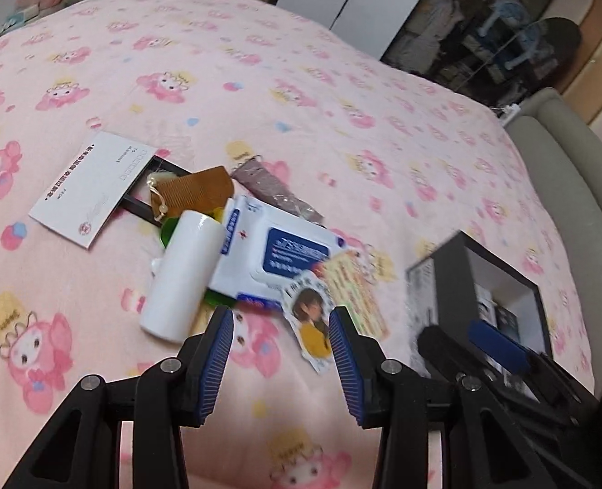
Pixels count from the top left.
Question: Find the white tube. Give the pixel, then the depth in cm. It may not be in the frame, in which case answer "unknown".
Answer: [181, 273], 20 centimetres

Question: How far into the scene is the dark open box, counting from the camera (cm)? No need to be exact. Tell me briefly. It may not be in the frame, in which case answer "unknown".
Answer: 31 centimetres from the camera.

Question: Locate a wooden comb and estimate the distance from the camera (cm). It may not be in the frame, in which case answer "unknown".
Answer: [194, 189], 27 centimetres

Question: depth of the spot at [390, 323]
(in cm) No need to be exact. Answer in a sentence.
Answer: That's 31 centimetres.

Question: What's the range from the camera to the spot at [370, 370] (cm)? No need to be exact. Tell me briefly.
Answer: Roughly 8 centimetres from the viewpoint.

